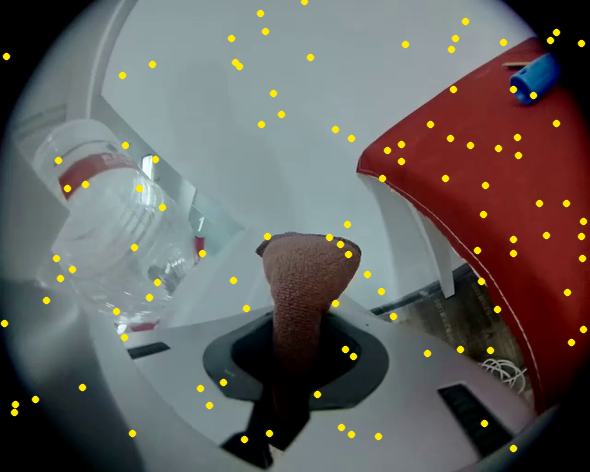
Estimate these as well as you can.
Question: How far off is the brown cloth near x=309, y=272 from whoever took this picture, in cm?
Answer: It's roughly 8.0 centimeters from the lens.

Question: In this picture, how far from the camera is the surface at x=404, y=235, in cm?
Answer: I'd estimate 36.4 centimeters.

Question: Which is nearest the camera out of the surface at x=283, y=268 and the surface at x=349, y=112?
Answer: The surface at x=283, y=268 is nearer.

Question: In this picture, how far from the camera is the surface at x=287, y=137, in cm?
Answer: Maybe 29.2 centimeters.

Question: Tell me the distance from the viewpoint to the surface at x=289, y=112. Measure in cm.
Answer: About 25.4 centimeters from the camera.

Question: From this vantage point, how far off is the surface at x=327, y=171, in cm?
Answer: The depth is 32.1 centimeters.

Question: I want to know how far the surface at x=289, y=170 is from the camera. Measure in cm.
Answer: Close to 34.1 centimeters.

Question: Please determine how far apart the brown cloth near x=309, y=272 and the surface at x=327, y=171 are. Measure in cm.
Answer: About 31.2 centimeters, straight-line.

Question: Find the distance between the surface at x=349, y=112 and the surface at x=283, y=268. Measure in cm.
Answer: It comes to 34.4 centimeters.

